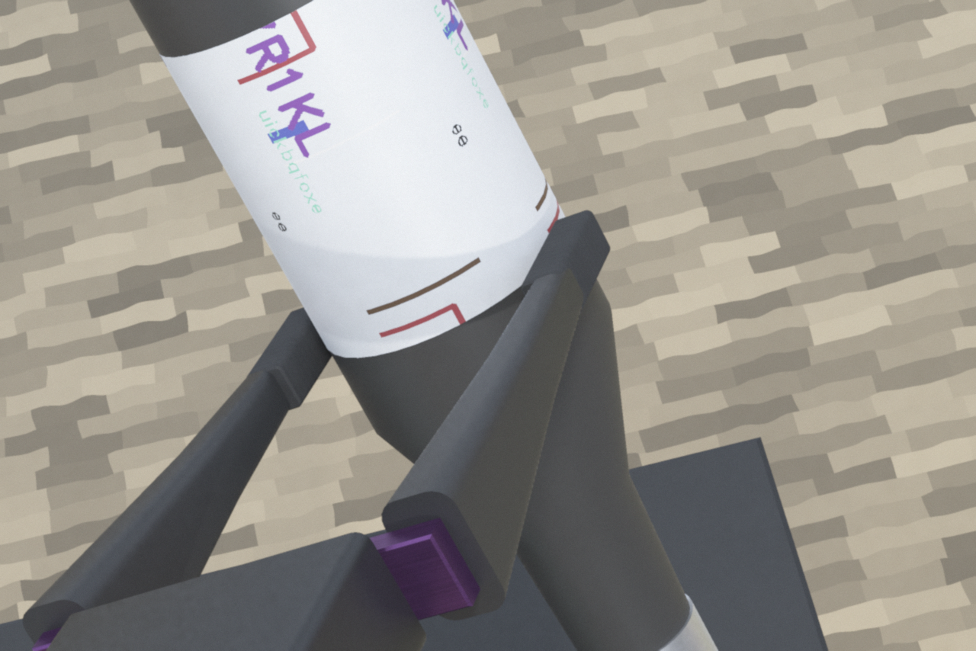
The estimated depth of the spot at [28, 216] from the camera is 186 centimetres.
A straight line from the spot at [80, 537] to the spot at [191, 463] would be 125 centimetres long.
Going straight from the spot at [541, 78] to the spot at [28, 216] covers 41 centimetres.
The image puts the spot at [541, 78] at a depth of 187 centimetres.
